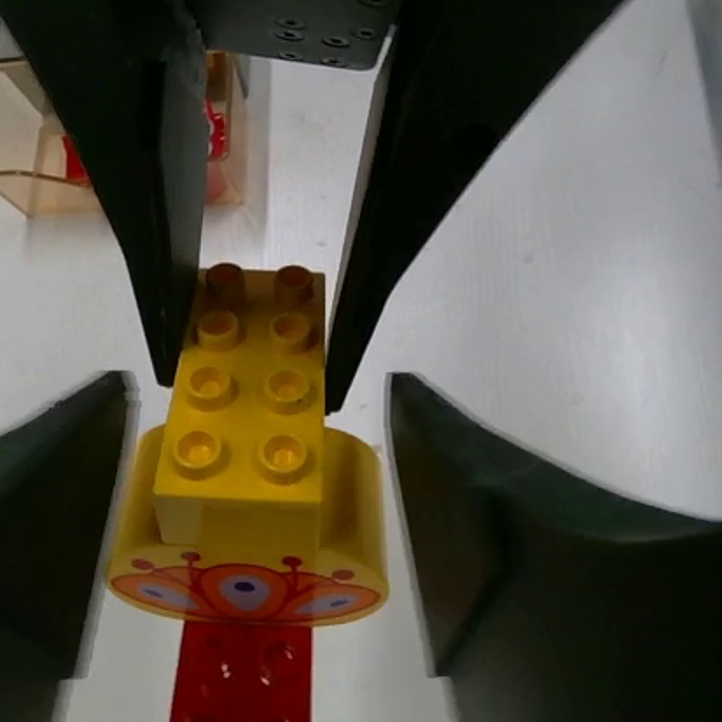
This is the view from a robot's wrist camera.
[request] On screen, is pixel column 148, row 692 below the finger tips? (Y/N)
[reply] Y
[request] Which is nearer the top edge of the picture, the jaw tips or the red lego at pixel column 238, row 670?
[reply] the jaw tips
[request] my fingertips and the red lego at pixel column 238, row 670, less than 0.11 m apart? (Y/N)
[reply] Y
